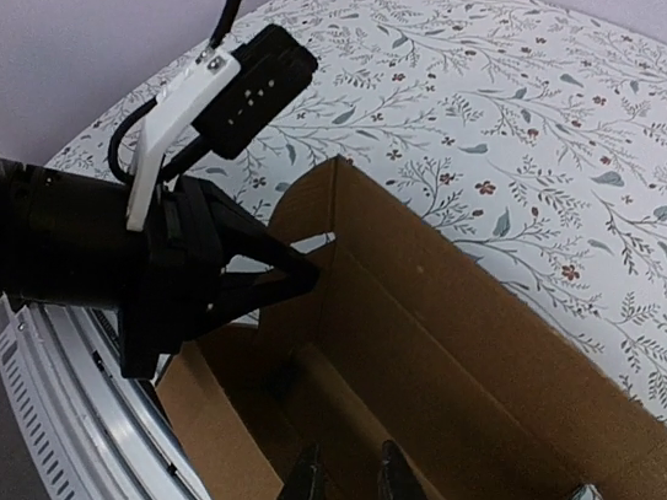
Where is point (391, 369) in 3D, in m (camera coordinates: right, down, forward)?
(0.031, 0.065, 0.220)

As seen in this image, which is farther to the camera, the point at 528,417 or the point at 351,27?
the point at 351,27

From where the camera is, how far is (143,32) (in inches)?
23.63

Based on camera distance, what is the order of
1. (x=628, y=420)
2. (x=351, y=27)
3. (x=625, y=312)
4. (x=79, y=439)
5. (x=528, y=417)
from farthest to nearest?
(x=351, y=27)
(x=79, y=439)
(x=625, y=312)
(x=528, y=417)
(x=628, y=420)

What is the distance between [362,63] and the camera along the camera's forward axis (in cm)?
49.4

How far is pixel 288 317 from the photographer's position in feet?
0.83

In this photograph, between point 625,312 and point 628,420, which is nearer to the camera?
point 628,420

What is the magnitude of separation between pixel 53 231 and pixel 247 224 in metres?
0.09

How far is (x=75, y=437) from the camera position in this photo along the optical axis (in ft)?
0.92

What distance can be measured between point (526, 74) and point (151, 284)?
1.520 feet

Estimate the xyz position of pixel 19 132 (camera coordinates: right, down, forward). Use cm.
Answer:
(-50.0, -18.3, 51.7)

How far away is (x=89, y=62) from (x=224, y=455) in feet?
2.16

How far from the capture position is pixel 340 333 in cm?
25.2

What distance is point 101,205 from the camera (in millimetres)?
147

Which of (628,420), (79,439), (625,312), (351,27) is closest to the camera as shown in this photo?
(628,420)

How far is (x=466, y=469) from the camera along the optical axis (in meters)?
0.19

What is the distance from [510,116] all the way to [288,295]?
310 millimetres

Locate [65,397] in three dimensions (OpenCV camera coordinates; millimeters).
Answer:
(-236, 130, 303)

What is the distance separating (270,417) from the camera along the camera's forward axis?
0.861ft

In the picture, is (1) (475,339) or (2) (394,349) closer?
(1) (475,339)

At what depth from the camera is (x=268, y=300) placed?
0.21m

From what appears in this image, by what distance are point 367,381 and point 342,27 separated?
523 millimetres

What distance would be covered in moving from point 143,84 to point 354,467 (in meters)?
0.64
